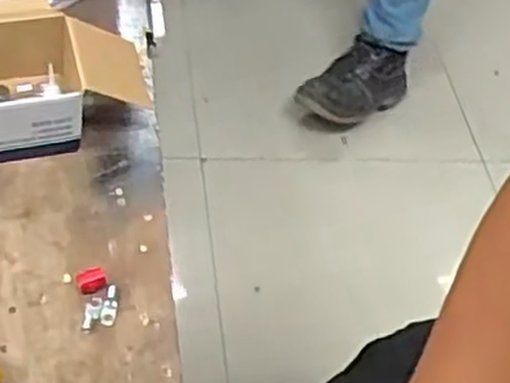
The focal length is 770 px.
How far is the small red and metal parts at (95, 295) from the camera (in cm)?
59.8
